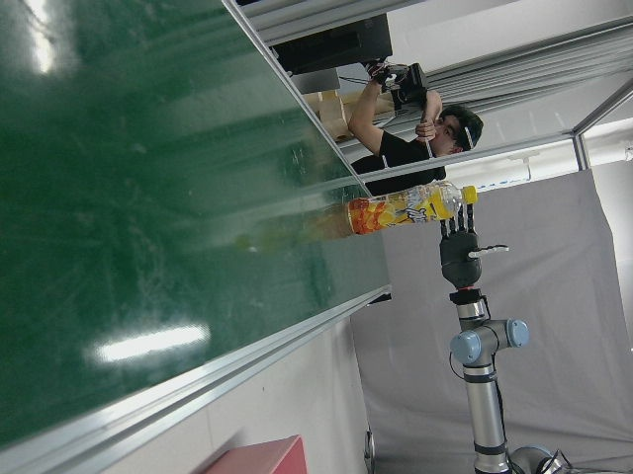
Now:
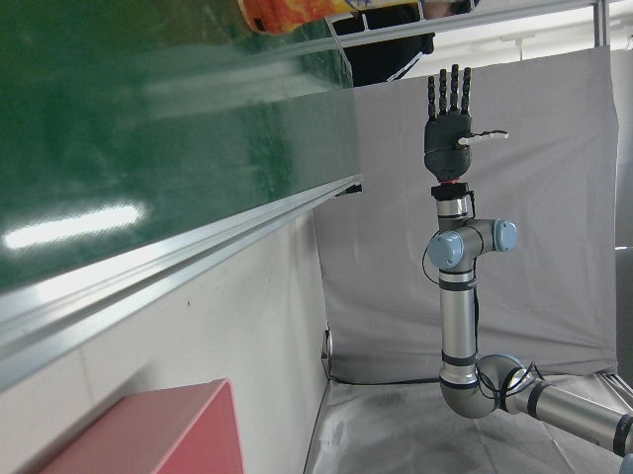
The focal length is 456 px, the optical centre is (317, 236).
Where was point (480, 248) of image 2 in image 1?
[496, 344]
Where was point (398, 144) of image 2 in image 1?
[420, 257]
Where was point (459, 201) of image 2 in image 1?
[475, 305]
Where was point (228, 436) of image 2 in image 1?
out of view
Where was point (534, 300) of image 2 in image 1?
[562, 396]
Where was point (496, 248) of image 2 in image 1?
[511, 344]
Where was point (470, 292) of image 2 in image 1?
[492, 384]
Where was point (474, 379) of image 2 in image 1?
[506, 468]
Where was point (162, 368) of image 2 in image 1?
[250, 435]
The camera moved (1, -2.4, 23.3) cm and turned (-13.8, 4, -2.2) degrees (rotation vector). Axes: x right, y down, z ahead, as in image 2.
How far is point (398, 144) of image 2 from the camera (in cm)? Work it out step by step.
Same point in image 1: (420, 257)
Lens distortion: small
Without the rotation = (420, 257) rotated by (13.8, -4, 2.2) degrees = (390, 150)
Shift in x = 390 - 398 = -8 px, too small to triangulate
Depth by eye: about 146.7 cm
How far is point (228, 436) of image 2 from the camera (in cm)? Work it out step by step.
Same point in image 1: out of view, so can't triangulate
Depth by eye: about 44.8 cm
